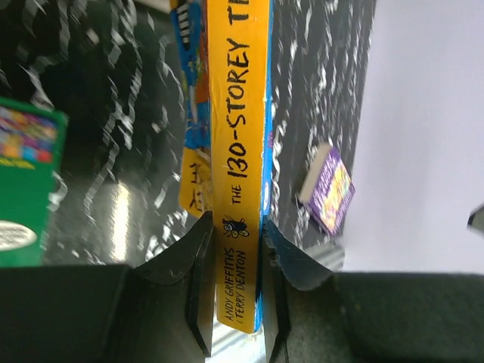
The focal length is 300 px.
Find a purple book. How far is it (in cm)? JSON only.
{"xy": [327, 193], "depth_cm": 60.2}
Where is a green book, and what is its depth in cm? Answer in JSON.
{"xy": [32, 131], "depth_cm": 18.2}
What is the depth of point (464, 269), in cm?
66.4
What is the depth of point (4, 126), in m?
0.17
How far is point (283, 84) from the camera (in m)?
0.46
